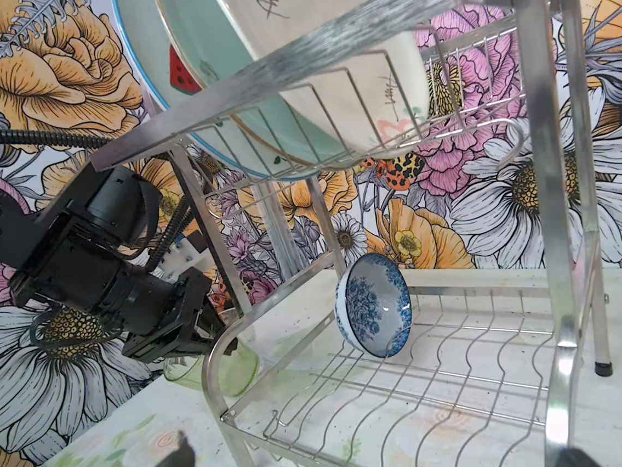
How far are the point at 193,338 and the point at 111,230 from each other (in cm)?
12.5

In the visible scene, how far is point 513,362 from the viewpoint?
0.394 m

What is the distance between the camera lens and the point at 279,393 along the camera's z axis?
0.522 m

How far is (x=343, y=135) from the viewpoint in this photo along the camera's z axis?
0.232 metres

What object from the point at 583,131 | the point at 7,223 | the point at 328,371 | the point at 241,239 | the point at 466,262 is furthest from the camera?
the point at 241,239

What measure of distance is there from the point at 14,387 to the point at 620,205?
3.089 feet

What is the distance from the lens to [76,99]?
0.722 m

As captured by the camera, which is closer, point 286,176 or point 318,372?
point 286,176

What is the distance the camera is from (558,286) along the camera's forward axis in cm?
18.1

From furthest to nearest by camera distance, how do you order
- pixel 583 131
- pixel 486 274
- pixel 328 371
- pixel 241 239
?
pixel 241 239, pixel 486 274, pixel 328 371, pixel 583 131

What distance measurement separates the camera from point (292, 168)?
0.271m

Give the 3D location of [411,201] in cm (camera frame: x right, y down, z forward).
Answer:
(20.3, -5.7, 70.7)

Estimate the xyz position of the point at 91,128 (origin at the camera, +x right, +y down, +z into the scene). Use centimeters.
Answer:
(-36.9, -16.6, 73.3)

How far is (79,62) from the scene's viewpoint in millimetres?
730

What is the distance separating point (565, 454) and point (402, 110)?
274 mm

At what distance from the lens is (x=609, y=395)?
0.305 meters

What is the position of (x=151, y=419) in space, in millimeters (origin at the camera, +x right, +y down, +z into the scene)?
(-230, 262, 585)

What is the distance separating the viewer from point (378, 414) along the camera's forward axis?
16.07 inches

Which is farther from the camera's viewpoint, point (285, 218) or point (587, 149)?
point (285, 218)

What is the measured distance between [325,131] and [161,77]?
4.22 inches

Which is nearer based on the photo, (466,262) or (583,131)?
(583,131)

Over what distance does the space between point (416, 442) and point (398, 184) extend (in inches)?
18.45

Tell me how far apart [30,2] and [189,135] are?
60.9 centimetres
